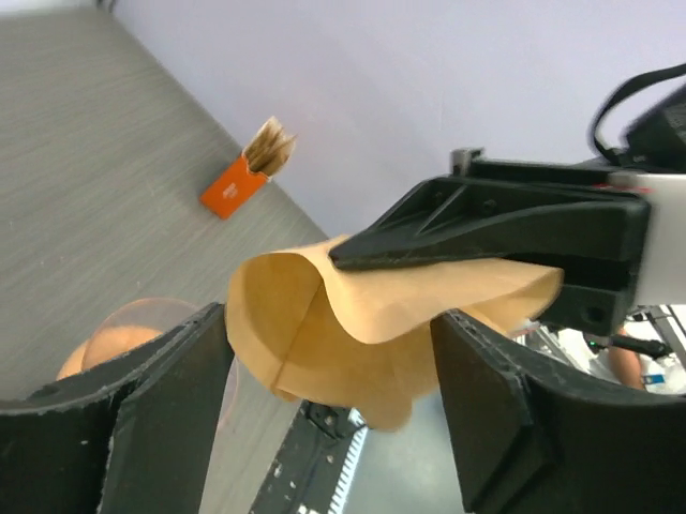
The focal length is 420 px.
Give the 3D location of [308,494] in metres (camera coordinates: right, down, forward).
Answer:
(-0.049, 0.322, 0.572)

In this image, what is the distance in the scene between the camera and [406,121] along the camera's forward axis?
29.26 inches

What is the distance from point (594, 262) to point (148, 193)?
61.3 cm

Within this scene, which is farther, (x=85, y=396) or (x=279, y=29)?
(x=279, y=29)

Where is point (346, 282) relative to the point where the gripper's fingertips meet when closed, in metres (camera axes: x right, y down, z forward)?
(0.005, -0.009, 0.026)

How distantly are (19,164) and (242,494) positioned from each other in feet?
1.631

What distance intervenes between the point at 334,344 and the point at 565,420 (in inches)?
3.75

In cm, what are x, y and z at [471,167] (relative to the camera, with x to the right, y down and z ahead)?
(6.8, -4.9, 22.5)

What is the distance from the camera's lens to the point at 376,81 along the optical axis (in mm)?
722

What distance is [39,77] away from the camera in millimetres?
598

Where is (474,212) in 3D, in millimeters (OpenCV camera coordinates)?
(65, -23, 208)

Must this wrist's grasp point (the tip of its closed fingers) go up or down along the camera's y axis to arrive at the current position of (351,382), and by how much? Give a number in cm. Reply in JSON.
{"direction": "down", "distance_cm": 2.7}

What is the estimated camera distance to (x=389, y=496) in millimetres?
666

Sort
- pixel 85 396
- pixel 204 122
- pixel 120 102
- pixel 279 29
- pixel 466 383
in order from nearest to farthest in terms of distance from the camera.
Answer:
pixel 85 396, pixel 466 383, pixel 120 102, pixel 279 29, pixel 204 122

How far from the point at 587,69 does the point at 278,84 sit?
1.679 ft

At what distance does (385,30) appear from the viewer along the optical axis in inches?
26.52

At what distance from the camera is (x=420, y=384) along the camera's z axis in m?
0.153

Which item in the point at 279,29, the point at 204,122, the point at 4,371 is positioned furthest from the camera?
the point at 204,122

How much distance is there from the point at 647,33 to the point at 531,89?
0.512 ft

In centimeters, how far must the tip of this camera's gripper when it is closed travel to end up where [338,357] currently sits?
1.7

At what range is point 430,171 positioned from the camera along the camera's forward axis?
0.781 m

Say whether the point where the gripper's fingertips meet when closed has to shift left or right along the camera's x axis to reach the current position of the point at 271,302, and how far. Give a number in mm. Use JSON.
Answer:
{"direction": "left", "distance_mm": 23}

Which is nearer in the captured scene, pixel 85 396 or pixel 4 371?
pixel 85 396

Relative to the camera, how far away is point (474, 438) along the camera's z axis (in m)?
0.105

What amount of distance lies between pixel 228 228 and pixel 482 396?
65.3cm

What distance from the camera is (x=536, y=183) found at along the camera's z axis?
19.9cm

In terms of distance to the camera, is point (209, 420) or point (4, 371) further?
point (4, 371)
